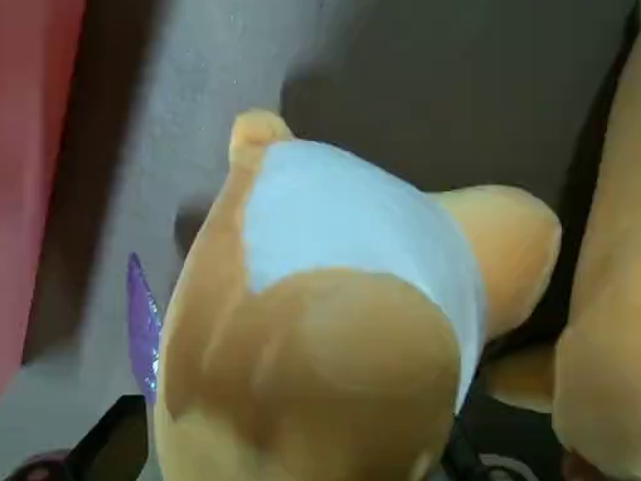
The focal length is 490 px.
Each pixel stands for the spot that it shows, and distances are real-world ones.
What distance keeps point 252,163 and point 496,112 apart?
0.357 ft

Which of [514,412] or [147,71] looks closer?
[147,71]

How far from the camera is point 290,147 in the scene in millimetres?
144

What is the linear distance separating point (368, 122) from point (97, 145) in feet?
0.395

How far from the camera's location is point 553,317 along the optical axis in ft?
0.781

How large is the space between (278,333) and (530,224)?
0.110m

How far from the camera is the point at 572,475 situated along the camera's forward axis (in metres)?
0.123

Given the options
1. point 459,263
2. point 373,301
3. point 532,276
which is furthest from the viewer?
point 532,276

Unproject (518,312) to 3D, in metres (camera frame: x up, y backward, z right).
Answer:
(-0.026, -0.173, 0.070)

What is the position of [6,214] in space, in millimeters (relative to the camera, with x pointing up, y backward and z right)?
(11, -195, -127)

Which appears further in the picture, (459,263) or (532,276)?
(532,276)

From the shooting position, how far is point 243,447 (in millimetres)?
104

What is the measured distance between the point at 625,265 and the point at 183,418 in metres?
0.118

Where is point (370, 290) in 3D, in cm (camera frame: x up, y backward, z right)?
(-1.1, -10.5, 1.1)

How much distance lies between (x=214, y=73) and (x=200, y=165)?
0.041 meters

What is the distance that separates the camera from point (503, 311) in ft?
0.555

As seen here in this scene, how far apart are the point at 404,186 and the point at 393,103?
0.214 ft

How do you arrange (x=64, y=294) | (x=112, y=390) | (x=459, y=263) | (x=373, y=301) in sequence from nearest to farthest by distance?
(x=373, y=301), (x=459, y=263), (x=64, y=294), (x=112, y=390)

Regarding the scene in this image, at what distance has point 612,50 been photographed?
180mm

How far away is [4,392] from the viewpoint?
0.302 m

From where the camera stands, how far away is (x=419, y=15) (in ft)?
0.593

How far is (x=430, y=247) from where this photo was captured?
0.130m
